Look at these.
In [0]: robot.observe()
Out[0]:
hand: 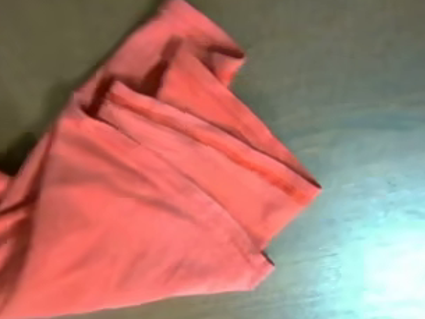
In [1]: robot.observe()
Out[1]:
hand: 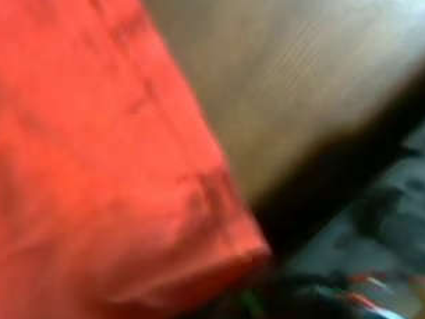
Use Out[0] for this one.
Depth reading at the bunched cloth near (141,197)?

The bunched cloth near (141,197) has a depth from the camera of 278 millimeters.

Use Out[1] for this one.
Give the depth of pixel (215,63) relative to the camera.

The image puts pixel (215,63) at a depth of 184 millimeters.

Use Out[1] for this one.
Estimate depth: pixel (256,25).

Relative to the camera, pixel (256,25) sits at a depth of 180 millimeters.

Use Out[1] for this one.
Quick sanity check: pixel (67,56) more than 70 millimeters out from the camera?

yes

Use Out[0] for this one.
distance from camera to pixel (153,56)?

Pixel (153,56) has a depth from the camera of 268 millimeters.

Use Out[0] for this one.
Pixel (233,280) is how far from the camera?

Looking through the camera, pixel (233,280) is about 300 millimeters away.

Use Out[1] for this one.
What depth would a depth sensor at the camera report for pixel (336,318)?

Seen from the camera, pixel (336,318) lies at a depth of 200 millimeters.

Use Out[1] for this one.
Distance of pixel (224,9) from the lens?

The depth of pixel (224,9) is 174 millimeters.

